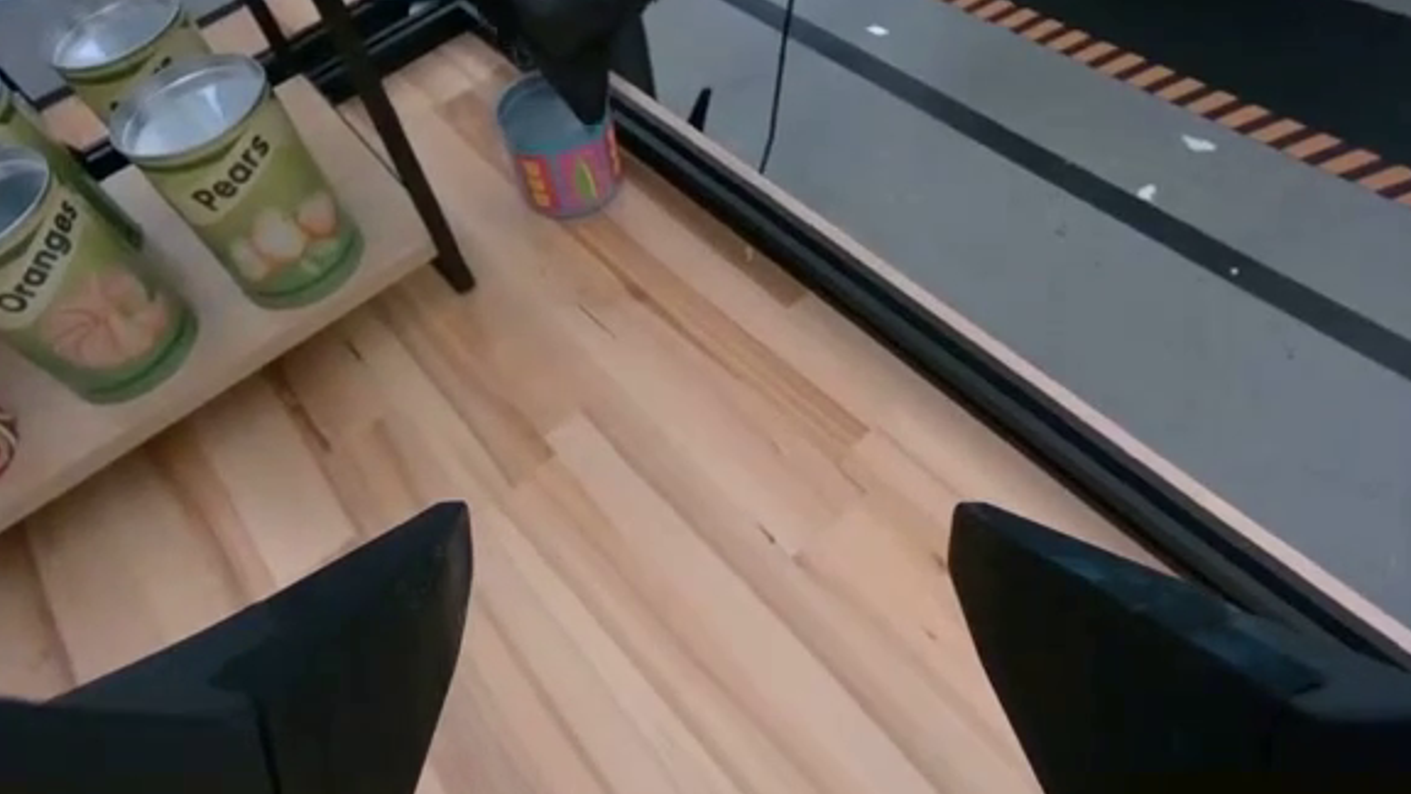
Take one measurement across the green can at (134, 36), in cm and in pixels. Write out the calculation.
Physical span ≈ 6.4 cm
Opposite edges: (67, 82), (180, 5)
Span in pixels = √((180 - 67)² + (82 - 5)²) = 137 px
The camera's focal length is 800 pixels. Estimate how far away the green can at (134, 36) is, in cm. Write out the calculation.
Depth = focal length × physical span / span in pixels = 800 × 6.4 / 137 = 37.4 cm
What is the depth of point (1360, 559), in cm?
110.8
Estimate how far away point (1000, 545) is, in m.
0.09
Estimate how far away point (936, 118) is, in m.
1.69
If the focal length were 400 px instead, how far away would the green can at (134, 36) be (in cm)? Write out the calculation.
Depth = focal length × physical span / span in pixels = 400 × 6.4 / 137 = 18.7 cm
